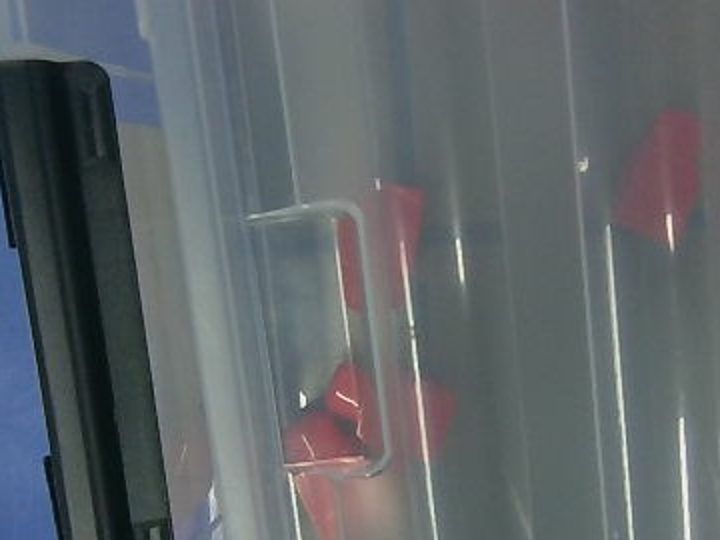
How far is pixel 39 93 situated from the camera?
27.5 cm

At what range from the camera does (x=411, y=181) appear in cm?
43.9

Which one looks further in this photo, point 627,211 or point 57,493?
point 627,211

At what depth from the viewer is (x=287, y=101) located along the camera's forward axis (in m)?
0.44

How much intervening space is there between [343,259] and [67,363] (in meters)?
0.18

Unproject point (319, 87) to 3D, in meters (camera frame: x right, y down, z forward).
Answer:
(-0.018, -0.084, 0.438)

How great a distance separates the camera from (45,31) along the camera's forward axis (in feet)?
0.94

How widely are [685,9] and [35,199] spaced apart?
0.30m

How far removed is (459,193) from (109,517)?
225mm

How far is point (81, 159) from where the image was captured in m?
0.28

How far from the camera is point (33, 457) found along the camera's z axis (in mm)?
463

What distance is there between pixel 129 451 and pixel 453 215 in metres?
0.20

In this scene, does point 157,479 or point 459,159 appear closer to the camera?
point 157,479

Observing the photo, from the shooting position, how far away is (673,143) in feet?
1.40

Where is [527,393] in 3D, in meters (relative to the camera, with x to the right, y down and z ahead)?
(0.081, 0.059, 0.442)

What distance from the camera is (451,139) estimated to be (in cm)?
43.6

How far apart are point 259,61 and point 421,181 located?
9.2cm

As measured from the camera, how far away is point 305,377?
0.45m

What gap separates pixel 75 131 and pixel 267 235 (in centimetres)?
17.0

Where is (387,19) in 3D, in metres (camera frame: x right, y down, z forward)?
(0.013, -0.113, 0.433)
